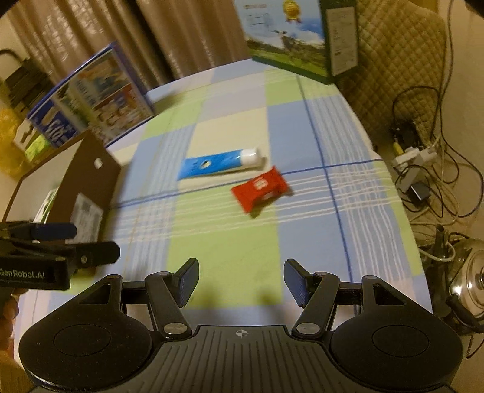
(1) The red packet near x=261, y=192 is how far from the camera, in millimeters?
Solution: 279 mm
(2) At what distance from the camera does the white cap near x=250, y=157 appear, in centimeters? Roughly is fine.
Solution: 31 cm
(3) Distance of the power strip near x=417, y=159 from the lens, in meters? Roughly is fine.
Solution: 0.46 m
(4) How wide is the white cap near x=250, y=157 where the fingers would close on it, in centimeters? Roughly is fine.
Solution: 3 cm
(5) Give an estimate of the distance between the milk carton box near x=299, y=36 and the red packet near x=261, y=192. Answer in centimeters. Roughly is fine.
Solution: 35 cm
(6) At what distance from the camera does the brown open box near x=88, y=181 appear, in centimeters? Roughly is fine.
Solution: 33 cm
